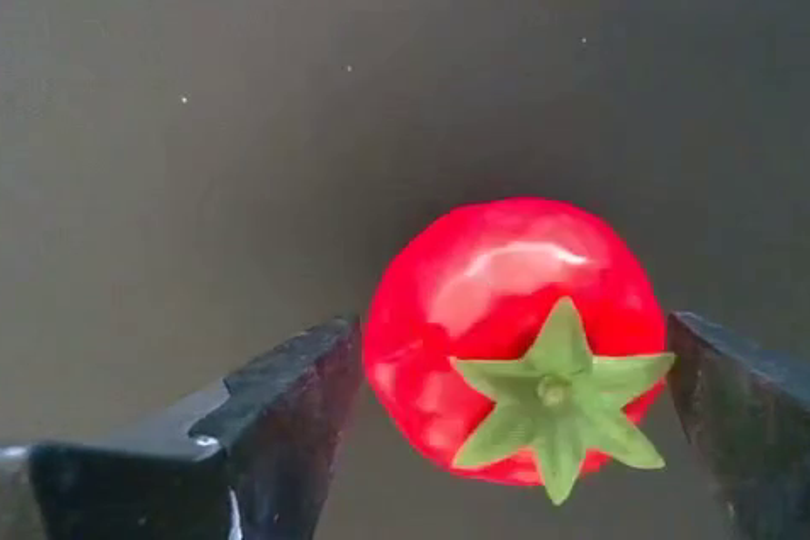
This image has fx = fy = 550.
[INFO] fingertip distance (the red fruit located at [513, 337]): 0.8 centimetres
